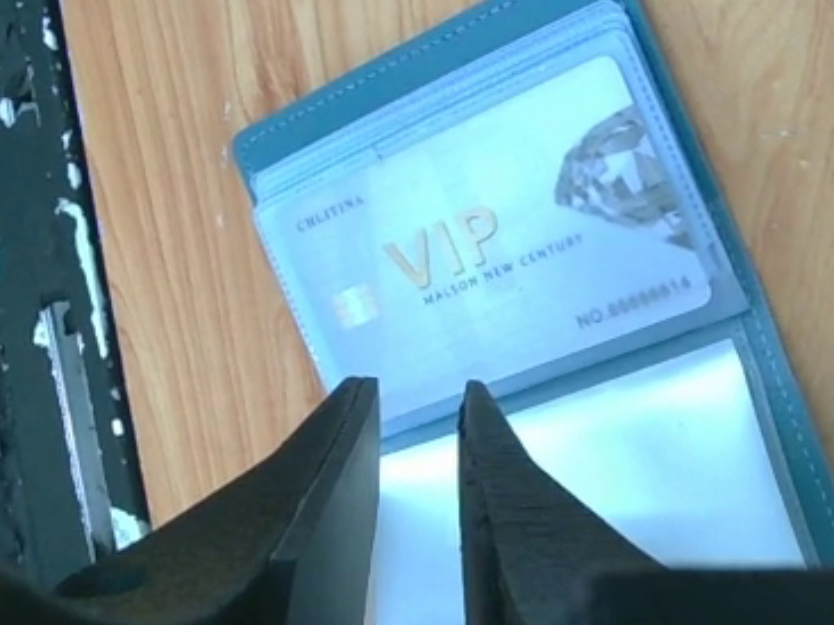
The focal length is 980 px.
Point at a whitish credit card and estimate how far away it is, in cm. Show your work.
Position in the image: (489, 253)
Opposite edges: (305, 331), (682, 167)
Apparent span = √((682 − 305)² + (331 − 167)²) = 411 px
True span ≈ 9.2 cm
Distance = focal length × true span / apparent span = 980 × 9.2 / 411 = 21.9 cm
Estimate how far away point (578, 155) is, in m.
0.199
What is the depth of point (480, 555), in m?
0.085
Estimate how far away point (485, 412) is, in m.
0.130
